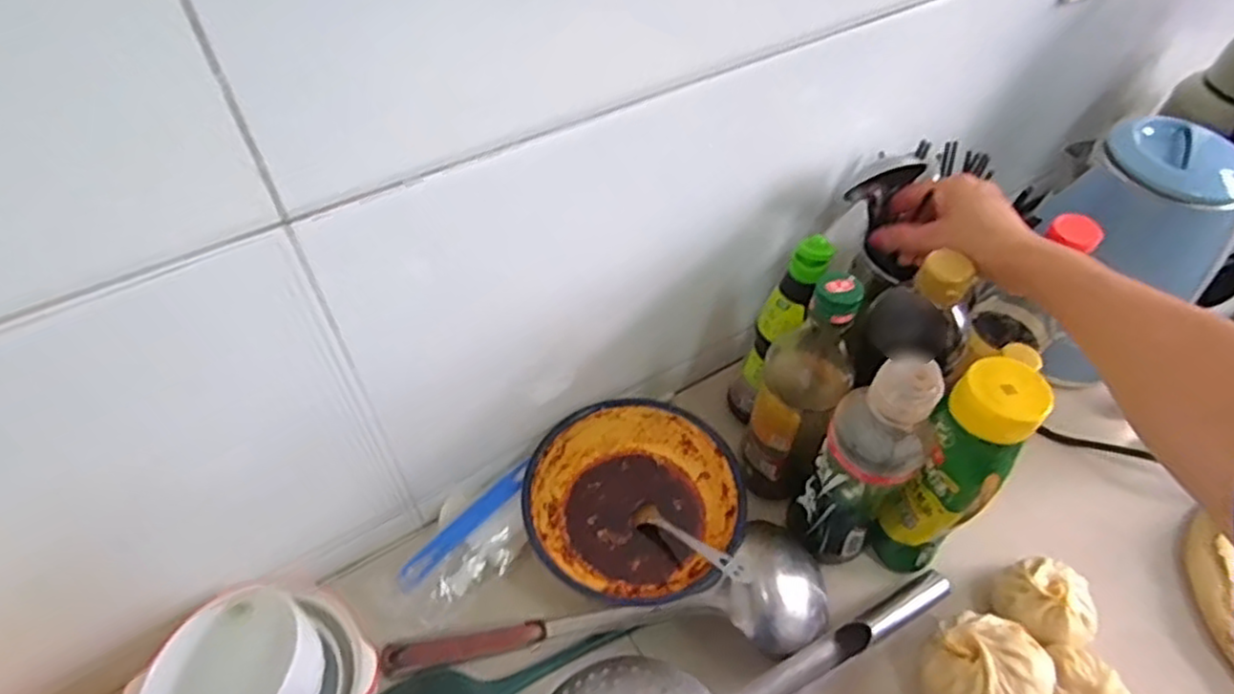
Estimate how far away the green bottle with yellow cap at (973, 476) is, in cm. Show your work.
Edges: (1025, 363), (888, 569)
Real span ≈ 18.3 cm
Span in pixels = √((1025 − 888)² + (569 − 363)²) = 247 px
Focal length ≈ 710 px
Depth = focal length × real span / span in pixels = 710 × 18.3 / 247 = 52.6 cm
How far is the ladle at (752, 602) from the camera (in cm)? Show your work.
Edges: (387, 645), (829, 622)
Real span ≈ 32.9 cm
Span in pixels = √((829 − 387)² + (645 − 622)²) = 443 px
Depth = focal length × real span / span in pixels = 710 × 32.9 / 443 = 52.7 cm
